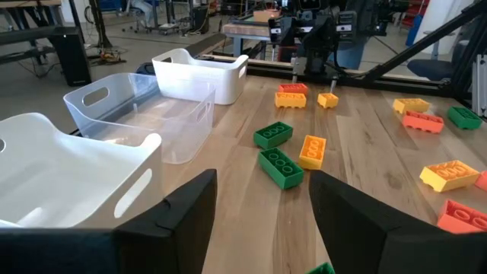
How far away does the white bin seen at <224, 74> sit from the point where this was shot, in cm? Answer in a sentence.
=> The camera's distance to the white bin seen at <224, 74> comes out to 50.1 centimeters.
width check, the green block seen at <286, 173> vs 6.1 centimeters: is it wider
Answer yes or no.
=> no
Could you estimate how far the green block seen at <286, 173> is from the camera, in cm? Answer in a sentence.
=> Looking through the camera, the green block seen at <286, 173> is about 31.7 centimeters away.
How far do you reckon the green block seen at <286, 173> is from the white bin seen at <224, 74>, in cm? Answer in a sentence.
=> The 3D distance between the green block seen at <286, 173> and the white bin seen at <224, 74> comes to 27.2 centimeters.
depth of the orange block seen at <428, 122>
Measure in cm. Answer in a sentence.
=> The orange block seen at <428, 122> lies at roughly 46.5 centimeters from the camera.
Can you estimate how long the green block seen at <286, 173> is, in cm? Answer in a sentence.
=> Physically, the green block seen at <286, 173> is about 6.8 centimeters in length.
